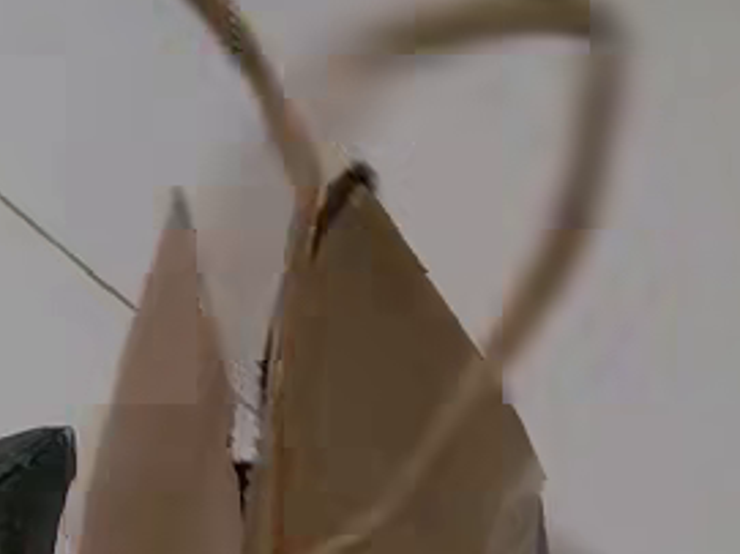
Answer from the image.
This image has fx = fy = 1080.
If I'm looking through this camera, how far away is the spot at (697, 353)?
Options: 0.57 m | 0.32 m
0.32 m
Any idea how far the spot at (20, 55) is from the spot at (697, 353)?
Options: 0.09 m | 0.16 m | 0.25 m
0.25 m
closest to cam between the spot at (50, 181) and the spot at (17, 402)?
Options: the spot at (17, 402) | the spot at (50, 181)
the spot at (17, 402)
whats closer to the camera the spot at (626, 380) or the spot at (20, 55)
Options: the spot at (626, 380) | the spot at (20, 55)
the spot at (626, 380)
